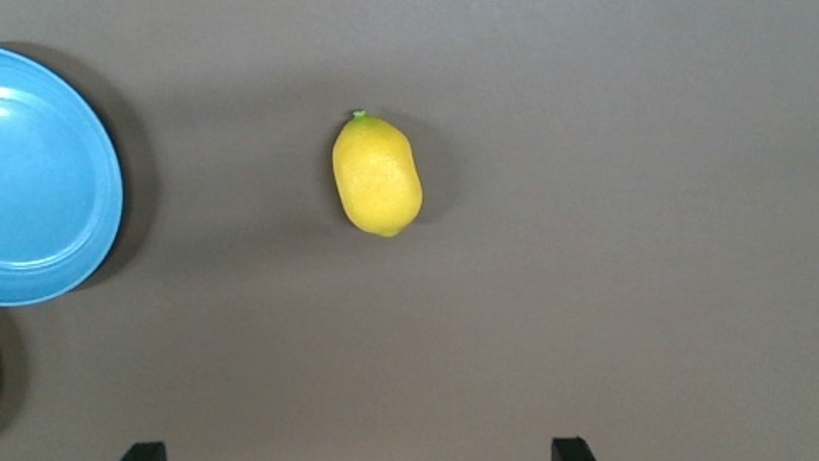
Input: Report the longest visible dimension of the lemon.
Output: 0.092 m
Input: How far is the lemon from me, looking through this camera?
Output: 0.447 m
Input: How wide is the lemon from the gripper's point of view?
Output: 0.057 m
